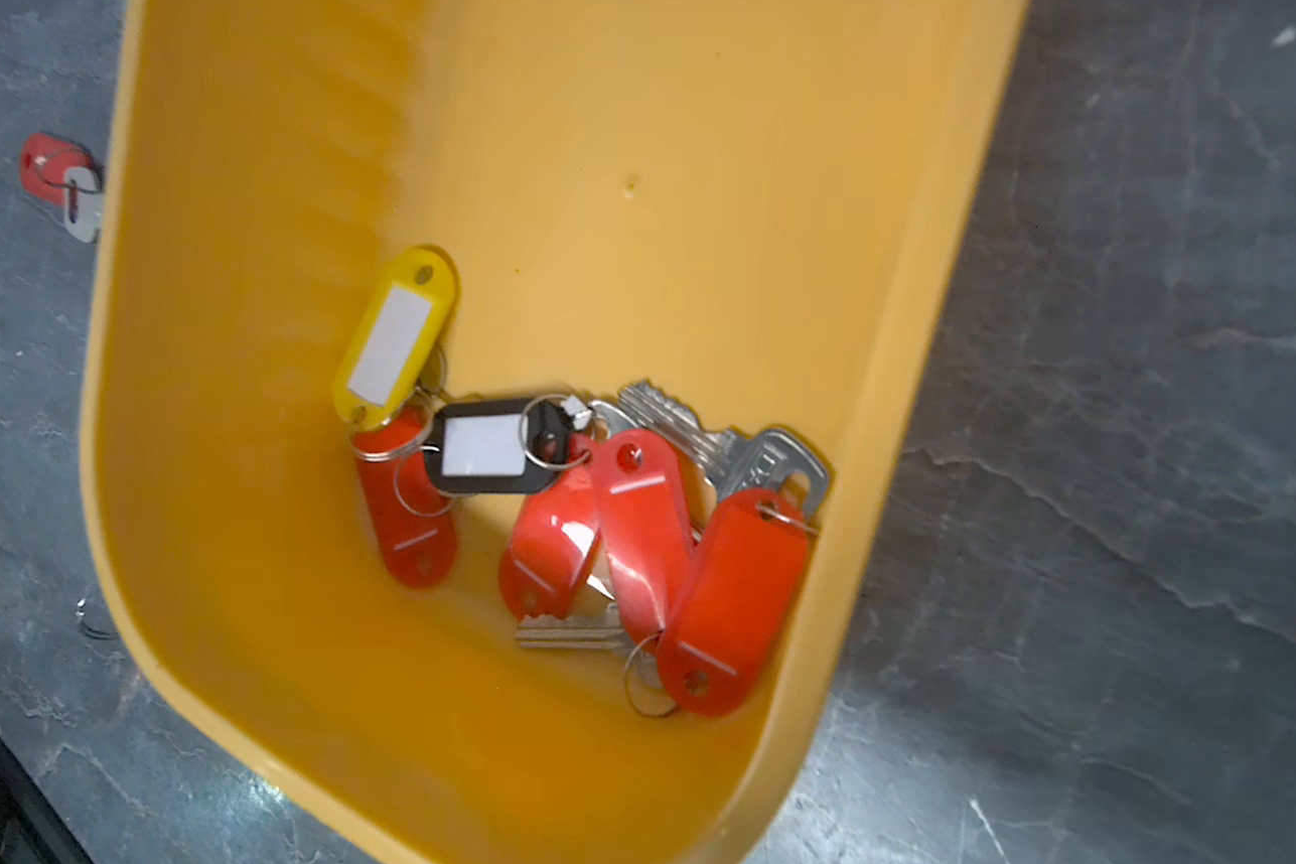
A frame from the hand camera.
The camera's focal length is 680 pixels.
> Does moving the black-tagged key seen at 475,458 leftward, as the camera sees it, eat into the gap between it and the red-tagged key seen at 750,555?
no
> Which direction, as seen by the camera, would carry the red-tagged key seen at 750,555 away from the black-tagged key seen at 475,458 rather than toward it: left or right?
right
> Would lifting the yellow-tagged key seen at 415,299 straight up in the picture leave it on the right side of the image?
no
